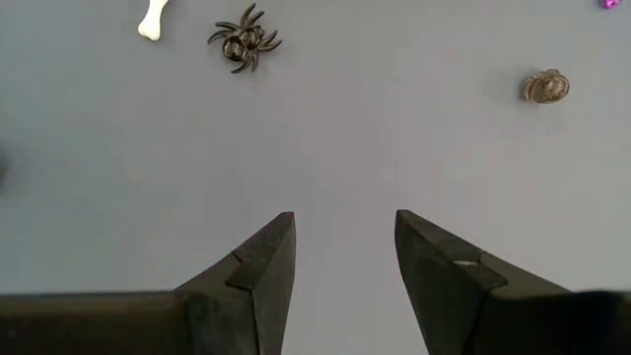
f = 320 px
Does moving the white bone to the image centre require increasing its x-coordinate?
yes

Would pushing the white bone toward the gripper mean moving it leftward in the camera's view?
no

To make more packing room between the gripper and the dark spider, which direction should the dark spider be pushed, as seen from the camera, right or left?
left

